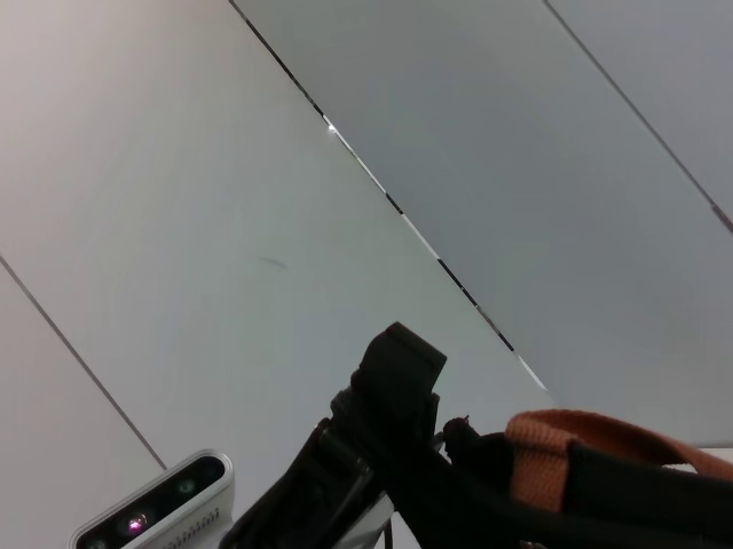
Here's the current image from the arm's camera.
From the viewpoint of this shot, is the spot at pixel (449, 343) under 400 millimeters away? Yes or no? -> No
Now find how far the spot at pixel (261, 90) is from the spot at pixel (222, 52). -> 65 millimeters
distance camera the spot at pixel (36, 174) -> 781 millimeters
